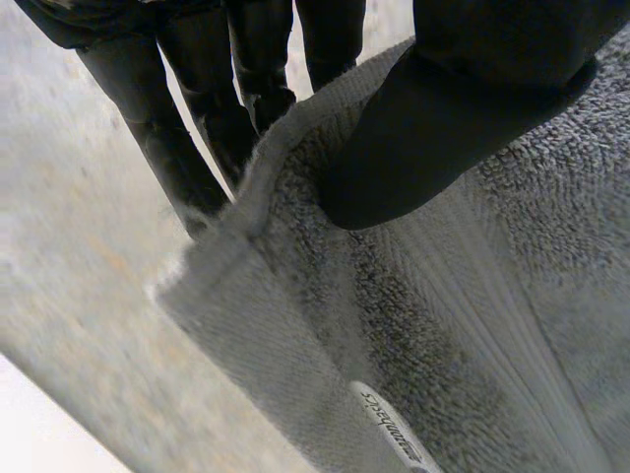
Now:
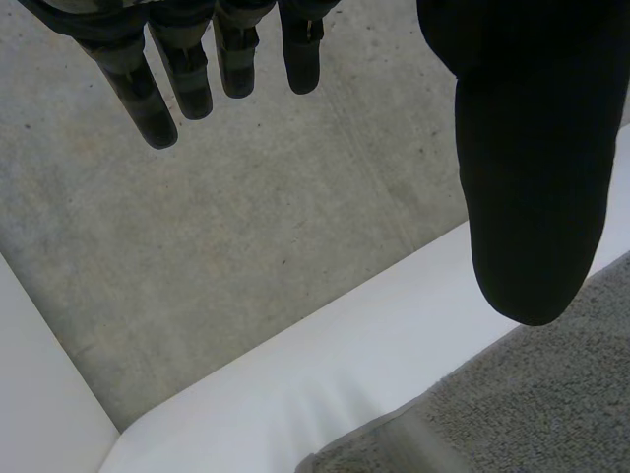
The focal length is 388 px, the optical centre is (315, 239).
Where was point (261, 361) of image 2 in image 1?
out of view
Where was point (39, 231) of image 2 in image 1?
[161, 442]
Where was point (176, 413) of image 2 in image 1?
out of view
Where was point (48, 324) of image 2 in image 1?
out of view
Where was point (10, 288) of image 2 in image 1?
out of view
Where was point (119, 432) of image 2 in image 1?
out of view
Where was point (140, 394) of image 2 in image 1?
out of view
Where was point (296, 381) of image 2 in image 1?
out of view
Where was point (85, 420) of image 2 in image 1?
out of view
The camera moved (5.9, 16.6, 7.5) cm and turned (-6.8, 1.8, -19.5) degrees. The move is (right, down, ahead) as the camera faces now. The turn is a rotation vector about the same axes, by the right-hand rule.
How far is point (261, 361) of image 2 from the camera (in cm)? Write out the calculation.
Match in image 1: out of view, so can't triangulate
Depth by eye ≈ 58.3 cm
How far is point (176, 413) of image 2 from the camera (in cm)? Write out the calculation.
Match in image 1: out of view, so can't triangulate
Depth by eye ≈ 55.2 cm
